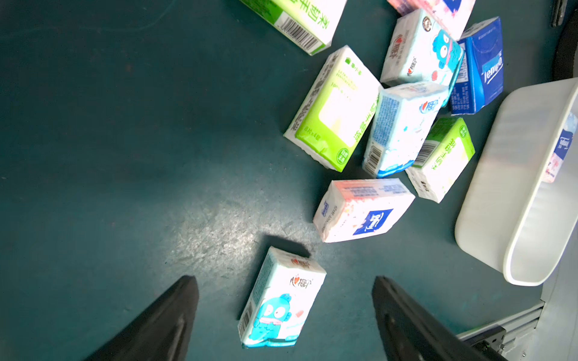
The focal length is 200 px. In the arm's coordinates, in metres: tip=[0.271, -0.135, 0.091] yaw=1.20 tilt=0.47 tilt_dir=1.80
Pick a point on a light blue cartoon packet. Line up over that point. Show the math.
Light blue cartoon packet: pixel (281, 297)
Where the gripper would land: (249, 221)
Gap right in the image ≈ 0.018 m
Gap up in the image ≈ -0.055 m
Image right, in the arm's axes = (cos(yaw), sin(yaw)) = (cos(1.20), sin(1.20)) = (0.362, 0.932)
Image up, in the arm's axes = (-sin(yaw), cos(yaw)) = (-0.932, 0.362)
Move = gap right * image right + gap up * image up = 0.018 * (0.362, 0.932) + (-0.055) * (-0.932, 0.362) = (0.058, -0.003) m
New position = tip + move = (0.271, -0.135) + (0.058, -0.003) = (0.329, -0.138) m
Distance to move = sqrt(0.058^2 + (-0.003)^2) = 0.058 m
Lined up before the move (within 0.02 m)? 0.058 >= 0.02, so no
